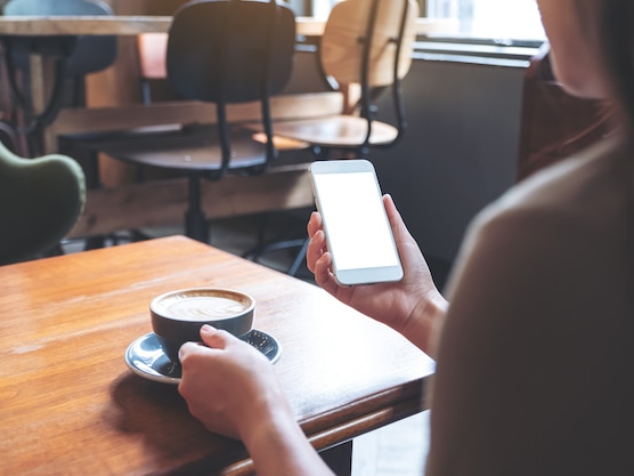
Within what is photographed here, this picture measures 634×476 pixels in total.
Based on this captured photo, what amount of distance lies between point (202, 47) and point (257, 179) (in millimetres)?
707

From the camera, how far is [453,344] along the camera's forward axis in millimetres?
391

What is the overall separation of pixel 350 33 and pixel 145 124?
0.73 m

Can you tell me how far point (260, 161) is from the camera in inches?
98.1

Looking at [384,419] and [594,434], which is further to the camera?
[384,419]

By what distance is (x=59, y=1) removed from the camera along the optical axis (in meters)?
3.68

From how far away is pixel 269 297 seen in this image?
1.04m

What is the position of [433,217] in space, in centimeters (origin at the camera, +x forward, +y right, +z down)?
(338, 47, -8)

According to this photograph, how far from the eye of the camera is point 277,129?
2.83 metres

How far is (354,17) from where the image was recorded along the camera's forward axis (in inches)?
102

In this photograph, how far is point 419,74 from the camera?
3.37 m

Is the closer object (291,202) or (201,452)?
(201,452)

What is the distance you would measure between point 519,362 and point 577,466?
58mm

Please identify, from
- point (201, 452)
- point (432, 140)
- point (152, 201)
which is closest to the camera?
point (201, 452)

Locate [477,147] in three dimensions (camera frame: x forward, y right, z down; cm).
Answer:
(313, 60, -34)

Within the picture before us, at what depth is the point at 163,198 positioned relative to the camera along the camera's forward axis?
275 cm

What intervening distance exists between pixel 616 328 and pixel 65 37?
228 centimetres

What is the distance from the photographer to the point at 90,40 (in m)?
3.43

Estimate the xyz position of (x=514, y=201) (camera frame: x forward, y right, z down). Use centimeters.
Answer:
(37, 9, -2)

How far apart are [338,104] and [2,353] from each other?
2.47 m

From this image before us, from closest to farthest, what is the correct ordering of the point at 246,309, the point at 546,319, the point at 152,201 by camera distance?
the point at 546,319
the point at 246,309
the point at 152,201

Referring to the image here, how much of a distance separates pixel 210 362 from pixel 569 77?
1.30 ft

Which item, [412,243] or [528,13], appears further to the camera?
[528,13]
